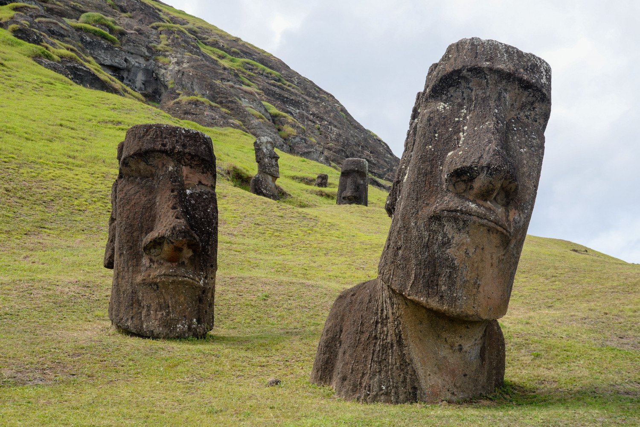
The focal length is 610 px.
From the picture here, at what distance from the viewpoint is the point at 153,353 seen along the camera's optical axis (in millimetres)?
8102

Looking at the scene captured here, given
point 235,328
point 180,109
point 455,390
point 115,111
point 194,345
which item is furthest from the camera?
point 180,109

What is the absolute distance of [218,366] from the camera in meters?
7.95

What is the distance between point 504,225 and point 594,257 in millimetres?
19614

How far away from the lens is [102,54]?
52.5m

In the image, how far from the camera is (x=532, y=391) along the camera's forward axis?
22.3 ft

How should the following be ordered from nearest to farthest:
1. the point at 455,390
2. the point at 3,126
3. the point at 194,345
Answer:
1. the point at 455,390
2. the point at 194,345
3. the point at 3,126

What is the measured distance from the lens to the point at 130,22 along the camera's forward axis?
206 ft

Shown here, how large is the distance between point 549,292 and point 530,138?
9519 mm

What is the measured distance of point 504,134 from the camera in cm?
599

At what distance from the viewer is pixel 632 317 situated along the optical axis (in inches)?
433

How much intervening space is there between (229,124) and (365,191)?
2060 cm

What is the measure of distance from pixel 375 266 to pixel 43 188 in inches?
419

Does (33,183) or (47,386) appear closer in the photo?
(47,386)

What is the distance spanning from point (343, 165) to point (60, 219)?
58.1ft

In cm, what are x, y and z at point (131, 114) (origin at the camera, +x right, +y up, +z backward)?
(-1038, 544, -3366)

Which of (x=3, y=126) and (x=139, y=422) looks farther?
(x=3, y=126)

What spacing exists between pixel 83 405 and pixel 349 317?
2.83 meters

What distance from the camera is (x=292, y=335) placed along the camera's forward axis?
10.3 meters

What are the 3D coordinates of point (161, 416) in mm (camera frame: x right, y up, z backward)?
(-1378, -1773, -5324)

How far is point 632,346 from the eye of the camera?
912cm

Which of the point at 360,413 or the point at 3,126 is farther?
the point at 3,126

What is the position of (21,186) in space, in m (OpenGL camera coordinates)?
(-9.12, 0.83, -18.64)
